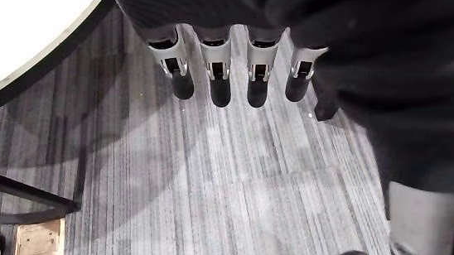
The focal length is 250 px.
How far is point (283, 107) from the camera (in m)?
0.673
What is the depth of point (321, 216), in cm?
56.7
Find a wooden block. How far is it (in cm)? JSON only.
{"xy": [38, 247], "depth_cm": 54.4}
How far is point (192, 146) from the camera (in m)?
0.628
